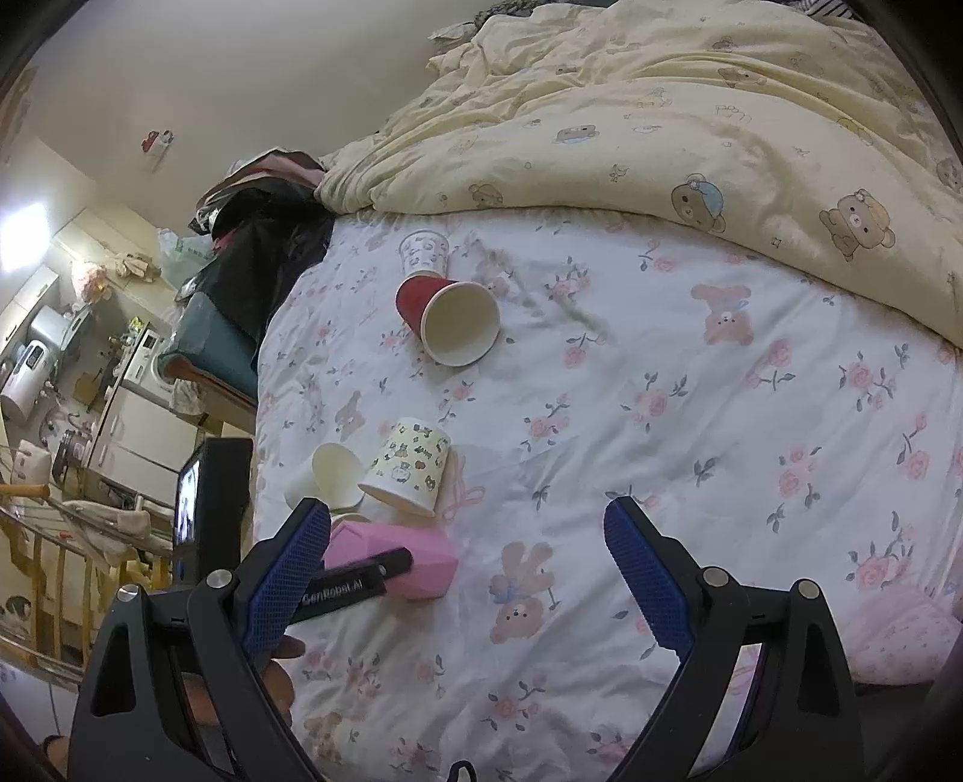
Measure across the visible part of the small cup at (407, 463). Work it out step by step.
True size ~ 5.7 cm
Edges: (378, 454), (441, 475)
Size in pixels = sqrt((441 - 378)**2 + (475 - 454)**2) = 66 px
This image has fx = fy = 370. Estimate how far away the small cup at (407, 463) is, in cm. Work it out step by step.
Distance = focal length * true size / size in pixels = 370 * 5.7 / 66 = 32.0 cm
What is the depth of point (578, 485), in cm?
26.5
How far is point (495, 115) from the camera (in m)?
0.546
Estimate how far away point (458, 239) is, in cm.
49.6
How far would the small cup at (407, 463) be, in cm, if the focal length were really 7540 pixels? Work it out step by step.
Distance = focal length * true size / size in pixels = 7540 * 5.7 / 66 = 651.2 cm
